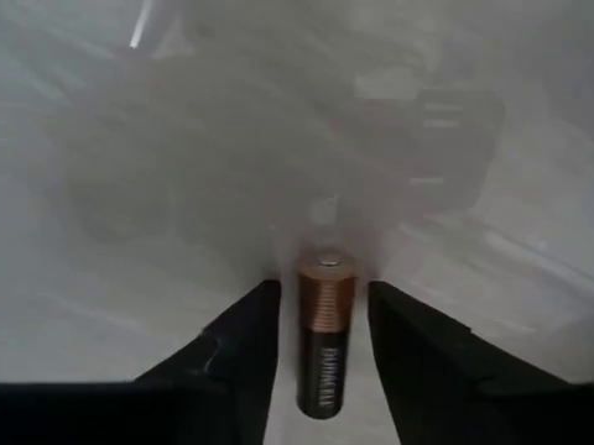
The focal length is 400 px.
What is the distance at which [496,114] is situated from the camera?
8.9cm

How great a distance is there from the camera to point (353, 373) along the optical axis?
0.389 ft

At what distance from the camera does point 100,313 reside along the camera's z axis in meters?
0.105

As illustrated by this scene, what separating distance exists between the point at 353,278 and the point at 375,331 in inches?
0.61

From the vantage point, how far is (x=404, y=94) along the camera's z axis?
3.35 inches

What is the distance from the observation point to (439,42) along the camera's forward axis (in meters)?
0.081

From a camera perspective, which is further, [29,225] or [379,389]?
[379,389]

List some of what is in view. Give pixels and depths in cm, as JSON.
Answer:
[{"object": "battery", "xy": [324, 350], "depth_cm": 10.0}]

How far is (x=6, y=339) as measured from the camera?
0.351ft

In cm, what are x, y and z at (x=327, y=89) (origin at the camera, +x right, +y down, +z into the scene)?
(0.6, -2.7, 8.4)

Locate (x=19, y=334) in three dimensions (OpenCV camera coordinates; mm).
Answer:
(-75, 30, 107)

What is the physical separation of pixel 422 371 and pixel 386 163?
0.145 ft

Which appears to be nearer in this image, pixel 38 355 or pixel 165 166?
pixel 165 166

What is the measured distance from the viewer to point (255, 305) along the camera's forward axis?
0.085 metres

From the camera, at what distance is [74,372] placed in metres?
0.114

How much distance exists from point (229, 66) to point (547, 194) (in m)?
0.080

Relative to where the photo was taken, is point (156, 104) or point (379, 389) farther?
point (379, 389)

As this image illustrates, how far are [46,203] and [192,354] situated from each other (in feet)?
0.178
